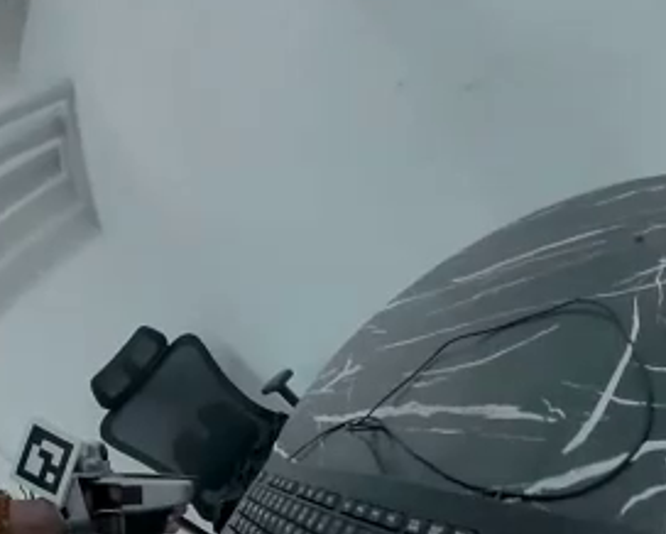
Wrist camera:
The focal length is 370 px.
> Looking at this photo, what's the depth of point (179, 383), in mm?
1561 mm
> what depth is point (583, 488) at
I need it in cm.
14.3 cm
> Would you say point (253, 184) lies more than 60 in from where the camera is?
no
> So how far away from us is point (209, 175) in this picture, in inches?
50.3 in
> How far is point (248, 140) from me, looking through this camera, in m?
1.121 m
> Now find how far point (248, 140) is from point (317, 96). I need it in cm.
26.2 cm
